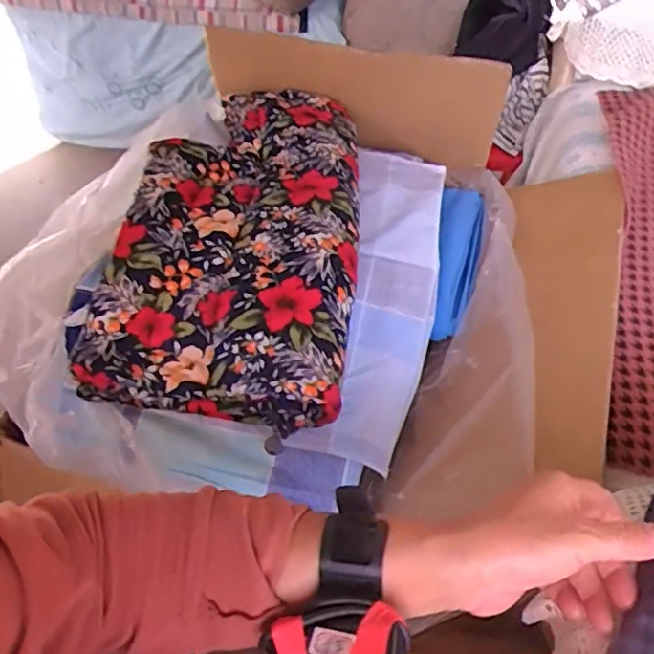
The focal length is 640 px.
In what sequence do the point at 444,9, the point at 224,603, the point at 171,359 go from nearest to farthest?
the point at 224,603 < the point at 171,359 < the point at 444,9

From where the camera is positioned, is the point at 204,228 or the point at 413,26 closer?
the point at 204,228

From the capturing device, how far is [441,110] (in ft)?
2.740

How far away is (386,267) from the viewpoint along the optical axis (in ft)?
2.230

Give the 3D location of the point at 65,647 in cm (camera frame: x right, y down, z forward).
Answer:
(-13.7, 16.8, 33.4)

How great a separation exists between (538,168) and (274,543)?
79.0cm

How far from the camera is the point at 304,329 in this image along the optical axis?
53.8cm

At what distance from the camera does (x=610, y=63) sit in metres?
0.939

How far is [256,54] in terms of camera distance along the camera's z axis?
29.17 inches

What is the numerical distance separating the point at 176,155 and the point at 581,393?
452mm

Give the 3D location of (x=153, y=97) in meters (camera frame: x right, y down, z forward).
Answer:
(-0.365, -0.483, 1.339)

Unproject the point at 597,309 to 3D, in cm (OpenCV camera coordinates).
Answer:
(26.4, -1.7, 62.4)

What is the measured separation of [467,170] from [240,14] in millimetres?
572

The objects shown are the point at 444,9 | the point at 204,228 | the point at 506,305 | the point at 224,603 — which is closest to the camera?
the point at 224,603

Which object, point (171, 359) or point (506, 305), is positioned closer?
point (171, 359)

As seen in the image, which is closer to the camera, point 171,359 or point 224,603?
point 224,603

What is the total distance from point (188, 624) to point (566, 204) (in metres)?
0.624

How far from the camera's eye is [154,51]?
1248 millimetres

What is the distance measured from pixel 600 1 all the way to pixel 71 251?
80.3 centimetres

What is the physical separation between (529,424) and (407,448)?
11.5 cm

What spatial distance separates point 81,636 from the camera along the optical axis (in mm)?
334

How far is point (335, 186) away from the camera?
647mm

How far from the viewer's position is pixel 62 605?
317 millimetres
